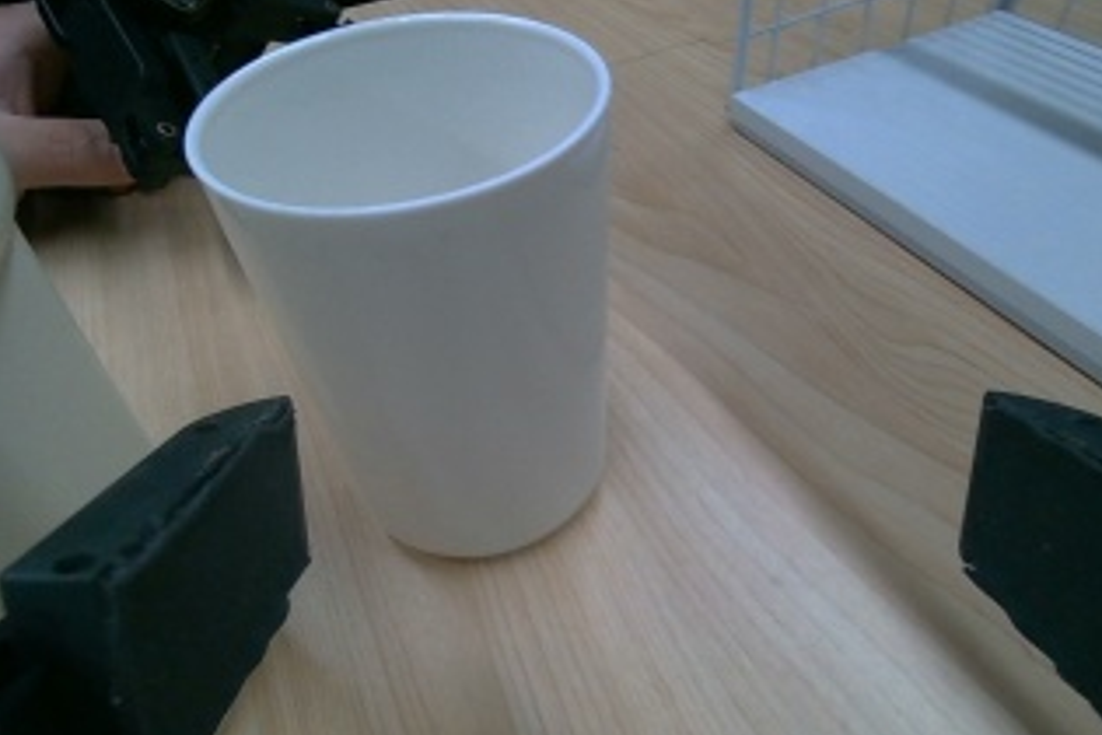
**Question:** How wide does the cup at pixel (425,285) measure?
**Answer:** 2.6 inches

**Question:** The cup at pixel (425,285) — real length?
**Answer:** 4.6 inches

